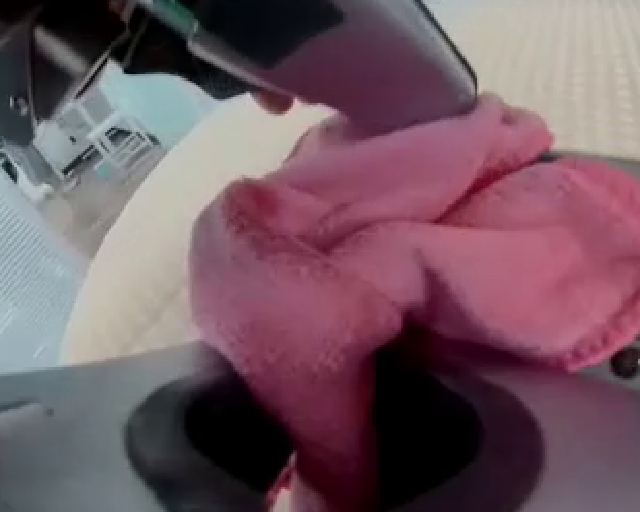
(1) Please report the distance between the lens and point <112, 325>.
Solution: 294 millimeters
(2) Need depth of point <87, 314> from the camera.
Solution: 322 millimeters
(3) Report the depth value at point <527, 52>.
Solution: 266 millimeters
